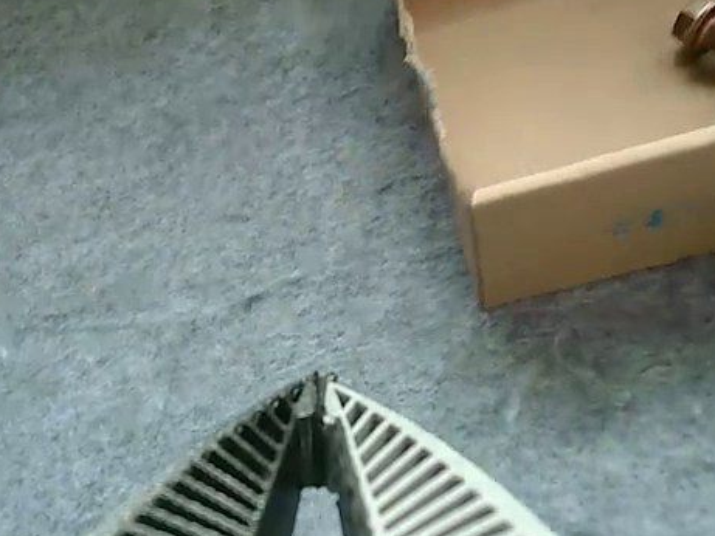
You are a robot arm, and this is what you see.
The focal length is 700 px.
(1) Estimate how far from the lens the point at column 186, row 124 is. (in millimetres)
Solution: I'd say 279 millimetres.
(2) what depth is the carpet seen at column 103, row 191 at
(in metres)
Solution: It's about 0.270 metres away.
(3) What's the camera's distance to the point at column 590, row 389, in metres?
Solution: That's 0.185 metres.
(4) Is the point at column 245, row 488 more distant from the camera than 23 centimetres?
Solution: No
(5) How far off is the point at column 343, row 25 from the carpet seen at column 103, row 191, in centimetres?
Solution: About 11.6 centimetres.
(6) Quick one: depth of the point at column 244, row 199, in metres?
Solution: I'd say 0.251 metres.
